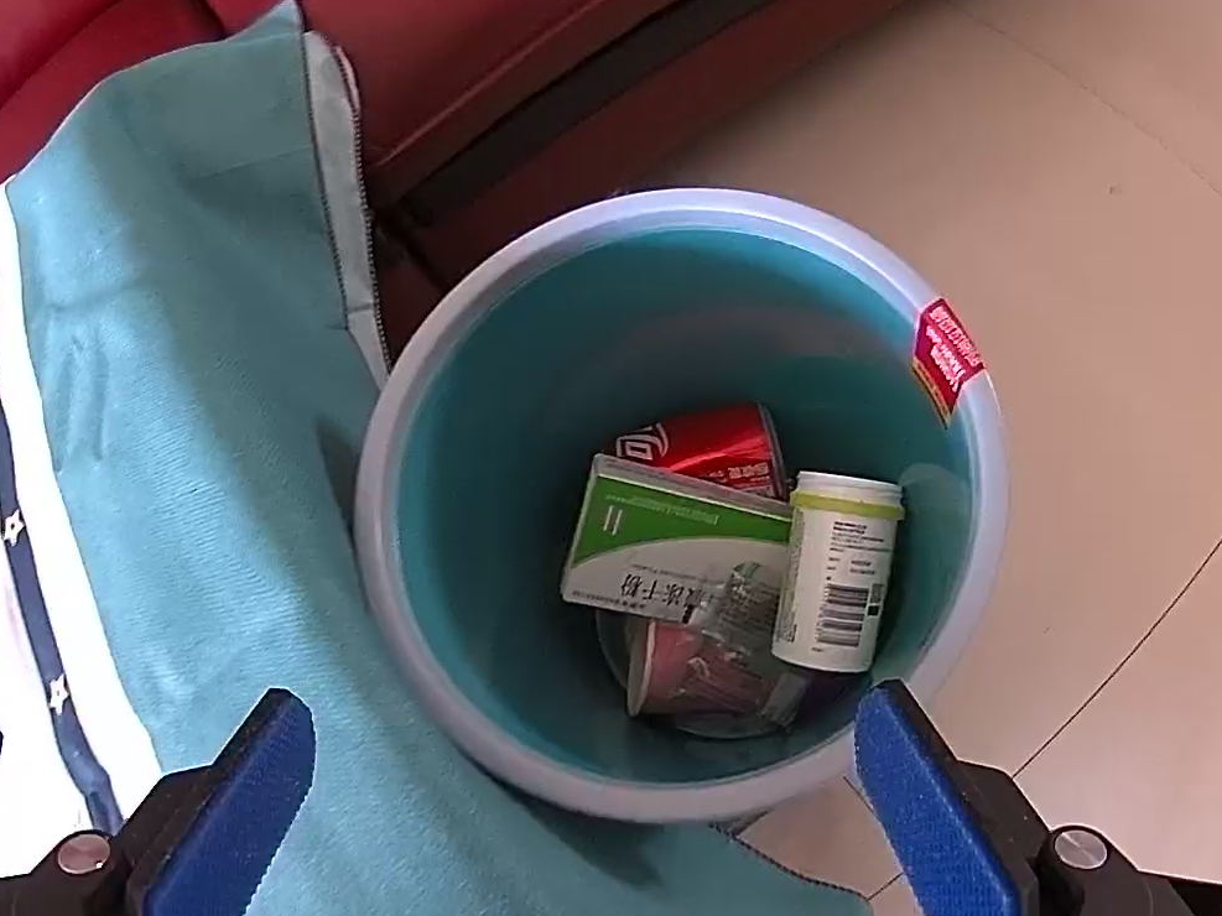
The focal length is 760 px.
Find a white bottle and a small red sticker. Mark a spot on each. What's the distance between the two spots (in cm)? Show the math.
White bottle: pixel (840, 582), depth ≈ 32.5 cm
Small red sticker: pixel (947, 353), depth ≈ 23.8 cm
Gap in the image plane ≈ 8.8 cm
Depth gap = 32.5 - 23.8 = 8.7 cm
Distance = √(gap in the image plane² + depth gap²) = √(8.8² + 8.7²) = 12.4 cm
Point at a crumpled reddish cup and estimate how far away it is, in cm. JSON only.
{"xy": [697, 675], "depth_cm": 37.8}
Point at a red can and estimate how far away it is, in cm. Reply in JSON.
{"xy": [722, 446], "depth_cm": 39.6}
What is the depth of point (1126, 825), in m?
0.500
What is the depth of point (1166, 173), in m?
0.645
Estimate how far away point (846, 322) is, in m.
0.297
